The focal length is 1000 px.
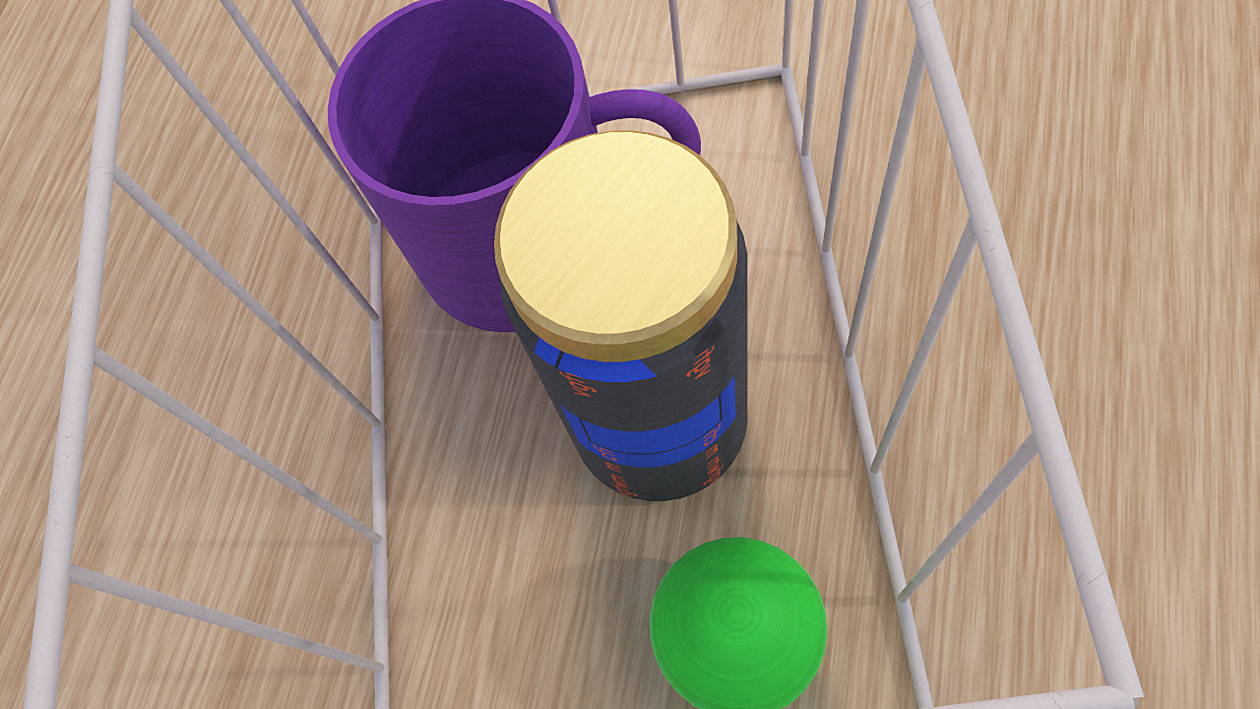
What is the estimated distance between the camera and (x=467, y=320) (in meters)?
0.404

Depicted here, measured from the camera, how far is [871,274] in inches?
12.47

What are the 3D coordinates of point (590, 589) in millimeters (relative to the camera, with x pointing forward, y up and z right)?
(362, -85, -14)

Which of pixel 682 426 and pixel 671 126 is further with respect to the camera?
pixel 671 126

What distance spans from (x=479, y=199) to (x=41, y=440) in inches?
9.07

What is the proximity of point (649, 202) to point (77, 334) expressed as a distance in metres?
0.131

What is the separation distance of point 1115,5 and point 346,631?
0.409 metres

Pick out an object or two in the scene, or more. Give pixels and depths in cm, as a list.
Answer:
- jar [632, 307]: 24.1 cm
- mug [467, 131]: 41.4 cm

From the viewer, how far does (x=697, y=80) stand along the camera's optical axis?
0.437 meters

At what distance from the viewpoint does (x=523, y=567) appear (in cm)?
36.7

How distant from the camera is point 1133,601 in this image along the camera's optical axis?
0.340 m

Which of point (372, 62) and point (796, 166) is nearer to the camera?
point (372, 62)

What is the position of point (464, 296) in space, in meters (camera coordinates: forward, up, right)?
(0.379, 0.022, -0.063)

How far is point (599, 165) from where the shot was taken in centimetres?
25.8

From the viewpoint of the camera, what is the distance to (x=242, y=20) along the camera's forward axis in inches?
12.31

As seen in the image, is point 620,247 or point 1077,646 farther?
point 1077,646

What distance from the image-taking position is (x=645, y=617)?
0.356 meters

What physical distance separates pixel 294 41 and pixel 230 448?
0.280m
